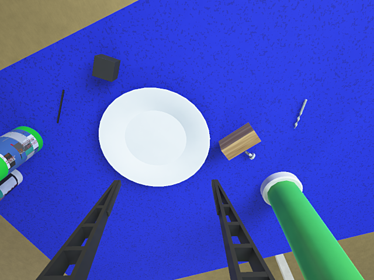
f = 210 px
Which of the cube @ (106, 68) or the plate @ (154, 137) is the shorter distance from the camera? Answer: The cube.
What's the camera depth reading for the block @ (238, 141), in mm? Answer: 396 millimeters.
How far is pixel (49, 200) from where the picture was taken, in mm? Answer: 515 millimeters.
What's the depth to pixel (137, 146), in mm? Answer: 442 millimeters.
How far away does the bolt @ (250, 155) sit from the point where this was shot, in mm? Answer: 444 millimeters.
